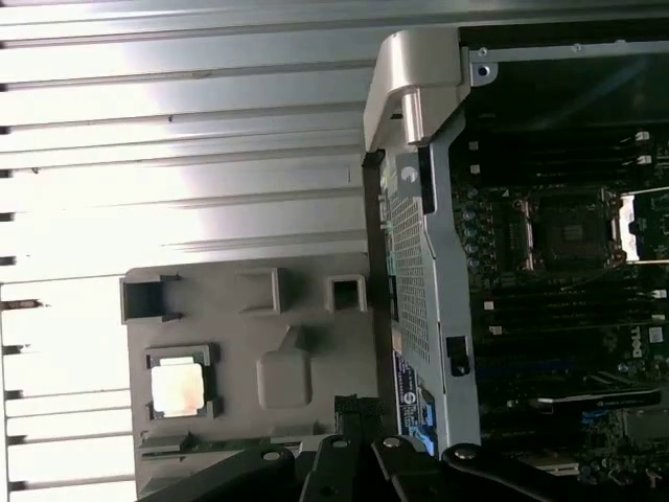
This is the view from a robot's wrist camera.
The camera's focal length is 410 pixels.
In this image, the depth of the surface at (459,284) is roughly 8.1 in.
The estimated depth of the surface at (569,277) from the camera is 14.2 in.
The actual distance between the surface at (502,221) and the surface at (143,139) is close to 12.9 in.
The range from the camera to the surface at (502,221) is 14.1 in.
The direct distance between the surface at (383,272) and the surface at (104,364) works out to 10.3 in.
